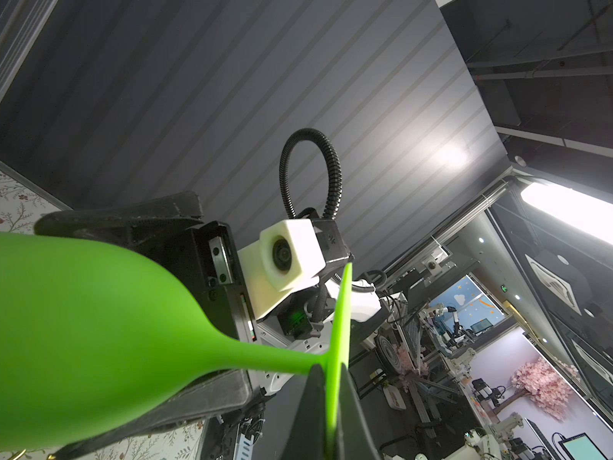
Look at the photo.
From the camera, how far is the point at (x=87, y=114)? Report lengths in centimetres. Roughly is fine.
About 63cm.
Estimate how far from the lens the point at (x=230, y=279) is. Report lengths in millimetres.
About 196mm.
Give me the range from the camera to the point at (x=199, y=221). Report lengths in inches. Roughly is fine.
About 8in.
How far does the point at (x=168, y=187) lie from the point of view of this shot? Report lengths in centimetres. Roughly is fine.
About 71cm.
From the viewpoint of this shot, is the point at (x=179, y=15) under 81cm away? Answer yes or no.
Yes.
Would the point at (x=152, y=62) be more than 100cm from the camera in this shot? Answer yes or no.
No.
